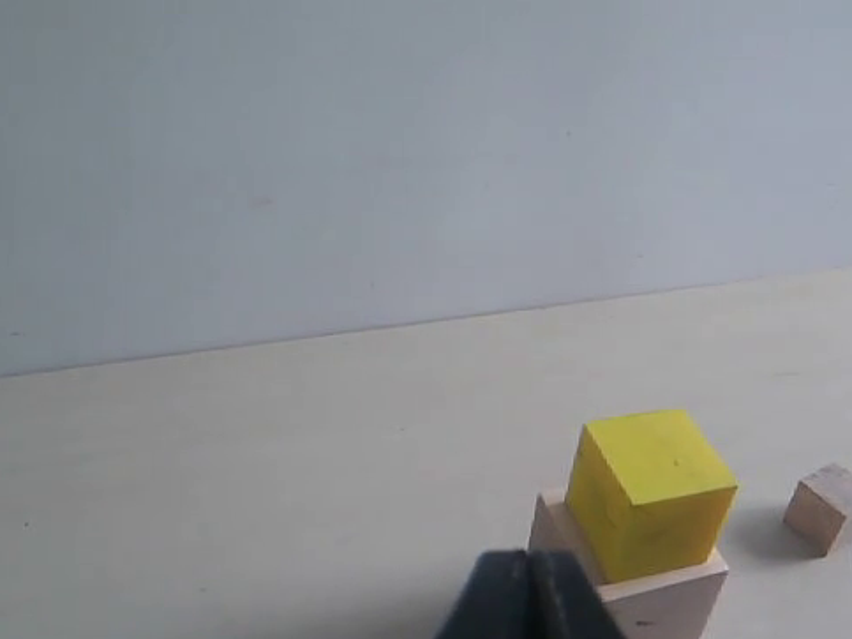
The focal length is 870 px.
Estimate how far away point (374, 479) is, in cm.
59.1
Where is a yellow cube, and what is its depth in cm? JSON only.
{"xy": [650, 493], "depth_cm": 41.7}
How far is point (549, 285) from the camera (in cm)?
76.4
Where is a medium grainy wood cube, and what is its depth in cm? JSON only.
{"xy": [831, 503], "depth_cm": 57.4}
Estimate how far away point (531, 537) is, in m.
0.517
